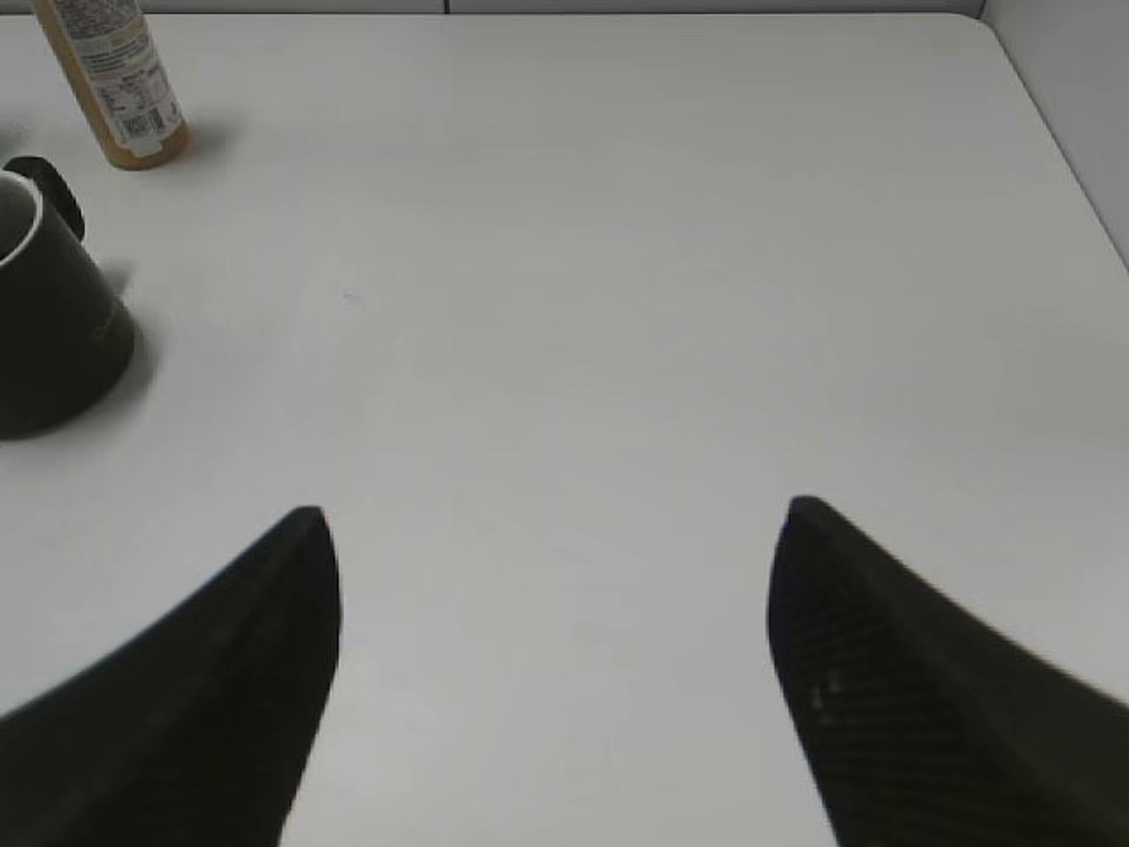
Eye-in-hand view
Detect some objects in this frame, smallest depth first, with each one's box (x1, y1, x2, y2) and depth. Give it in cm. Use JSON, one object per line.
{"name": "black mug", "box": [0, 157, 134, 438], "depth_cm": 37.6}
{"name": "brown bottle", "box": [32, 0, 189, 169], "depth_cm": 47.4}

